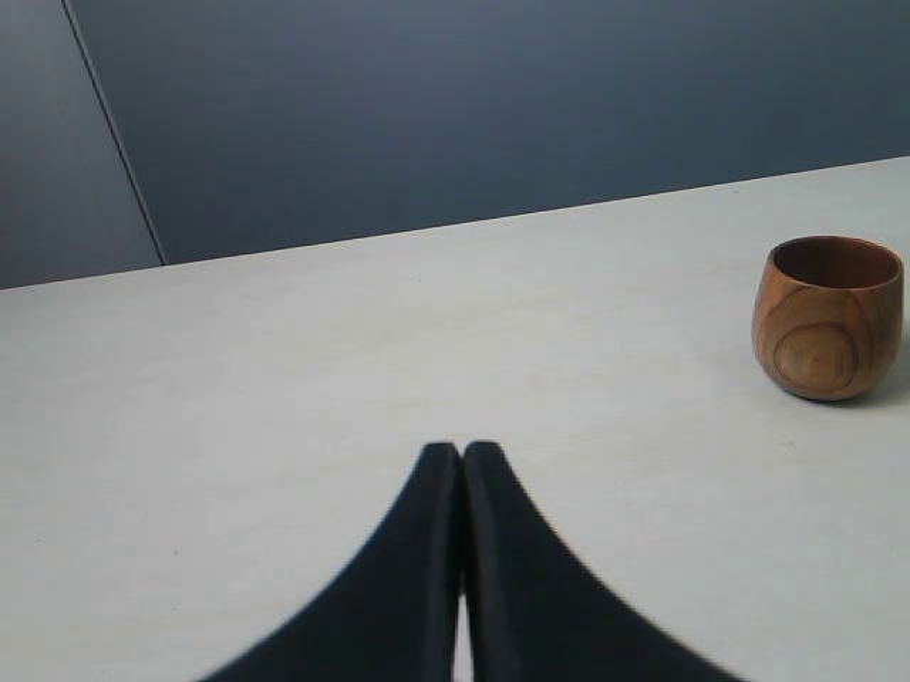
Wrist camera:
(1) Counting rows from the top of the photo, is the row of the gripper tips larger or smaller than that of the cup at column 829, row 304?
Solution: Larger.
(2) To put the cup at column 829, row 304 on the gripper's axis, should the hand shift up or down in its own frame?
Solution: down
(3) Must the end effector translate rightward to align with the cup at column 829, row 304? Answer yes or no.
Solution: Yes.
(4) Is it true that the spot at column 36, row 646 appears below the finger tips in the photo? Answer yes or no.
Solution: Yes.
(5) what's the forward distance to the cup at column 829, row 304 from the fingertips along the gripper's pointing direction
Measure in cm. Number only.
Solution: 23.9
